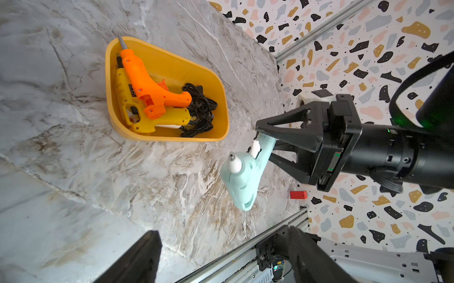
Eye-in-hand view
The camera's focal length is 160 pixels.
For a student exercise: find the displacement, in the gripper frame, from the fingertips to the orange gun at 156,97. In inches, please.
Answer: left: 4.3 in; up: 1.5 in; forward: 8.1 in
